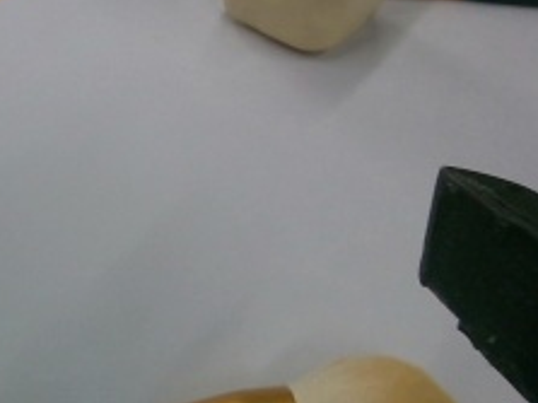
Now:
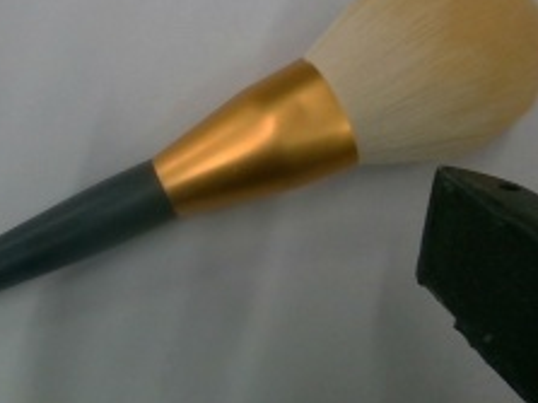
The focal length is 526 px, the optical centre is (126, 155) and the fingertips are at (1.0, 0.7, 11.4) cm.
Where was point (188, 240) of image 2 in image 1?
out of view
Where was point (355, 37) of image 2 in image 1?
[325, 384]
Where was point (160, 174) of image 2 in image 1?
out of view
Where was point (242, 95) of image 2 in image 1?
[235, 394]
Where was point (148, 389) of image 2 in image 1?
out of view
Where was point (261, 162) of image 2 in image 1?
out of view
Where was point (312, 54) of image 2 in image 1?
[293, 384]
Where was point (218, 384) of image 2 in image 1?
out of view
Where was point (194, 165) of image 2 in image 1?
out of view
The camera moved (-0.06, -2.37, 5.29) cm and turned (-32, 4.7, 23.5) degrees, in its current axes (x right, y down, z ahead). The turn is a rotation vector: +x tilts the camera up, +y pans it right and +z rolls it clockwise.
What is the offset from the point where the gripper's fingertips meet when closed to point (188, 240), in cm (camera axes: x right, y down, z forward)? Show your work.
Same point in image 1: out of view, so can't triangulate
Depth by eye: about 14.4 cm
Right of the camera = (x - centre x) * depth / focal length = (188 - 126) * 14.4 / 526 = 1.7 cm
Down from the camera = (y - centre y) * depth / focal length = (240 - 155) * 14.4 / 526 = 2.3 cm
From the fingertips = (right, down, depth) - fingertips = (1.7, 2.3, 14.4) - (1.0, 0.7, 11.4) = (0.7, 1.6, 3.0) cm
Between the fingers? no
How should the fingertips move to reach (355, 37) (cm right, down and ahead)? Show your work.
Same point in image 1: (325, 384)
Lens distortion: small
Corrected for the turn = (325, 384) rotated by (32, -4.7, -23.5) degrees = (282, 0)
Disparity in x = 282 - 355 = -73 px
Pixels from centre = 282 - 126 = 156 px
Depth = (focal length * move right - pixels from centre * move ahead) / disparity = (526 * (-0.06) - 156 * 5.29) / (-73) = (-31.56 - 825.24) / (-73) = -856.8 / (-73) = 11.7 cm
Right of the camera = (x - centre x) * depth / focal length = (355 - 126) * 11.7 / 526 = 5.1 cm
Down from the camera = (y - centre y) * depth / focal length = (37 - 155) * 11.7 / 526 = -2.6 cm
From the fingertips = (right, down, depth) - fingertips = (5.1, -2.6, 11.7) - (1.0, 0.7, 11.4) = (4.1, -3.3, 0.3) cm
Between the fingers? no
